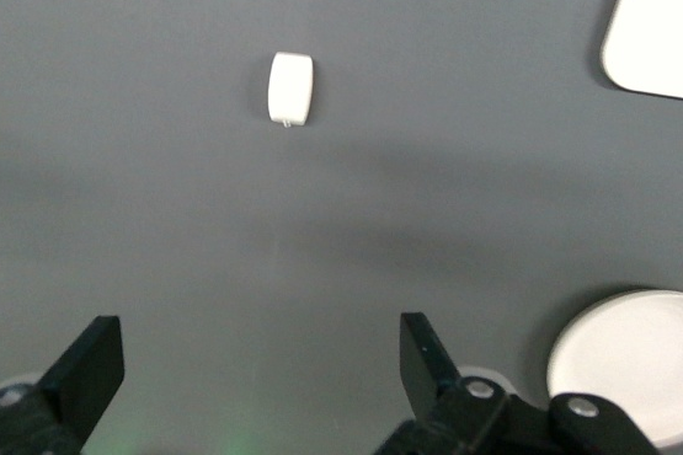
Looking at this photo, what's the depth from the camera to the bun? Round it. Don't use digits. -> forty-three centimetres
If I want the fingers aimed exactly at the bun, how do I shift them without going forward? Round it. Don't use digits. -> one centimetre to the right, eleven centimetres up
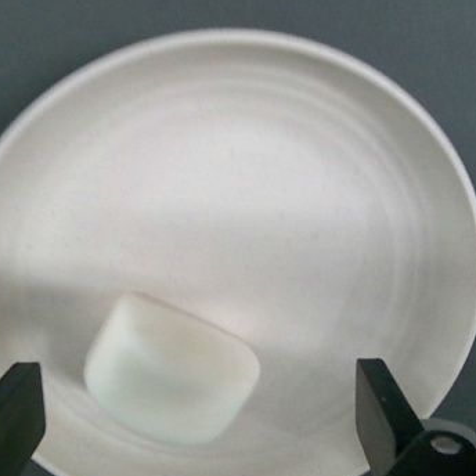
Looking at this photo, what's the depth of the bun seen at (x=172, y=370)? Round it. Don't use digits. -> twenty-three centimetres
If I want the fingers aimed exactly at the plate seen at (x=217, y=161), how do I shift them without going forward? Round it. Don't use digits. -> zero centimetres to the right, seven centimetres up
